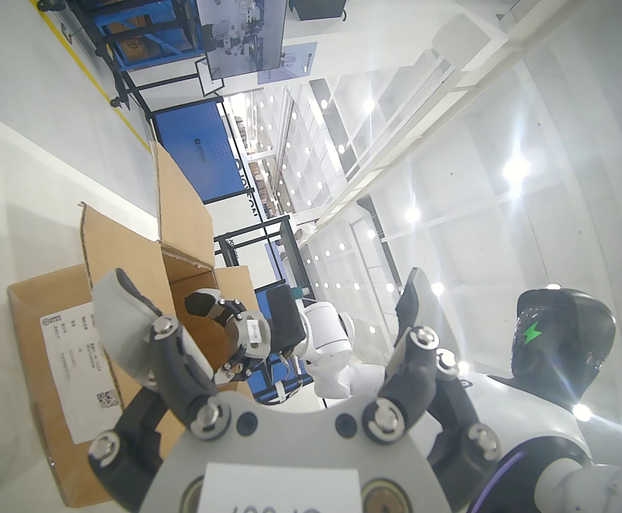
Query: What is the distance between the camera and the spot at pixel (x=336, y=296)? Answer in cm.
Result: That's 728.4 cm.
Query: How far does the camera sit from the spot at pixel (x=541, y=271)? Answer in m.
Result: Maybe 3.863 m.
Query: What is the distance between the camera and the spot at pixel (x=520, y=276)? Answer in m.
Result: Looks like 3.901 m.
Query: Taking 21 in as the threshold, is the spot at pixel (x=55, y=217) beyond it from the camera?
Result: no
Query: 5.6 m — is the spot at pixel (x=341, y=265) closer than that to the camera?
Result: no
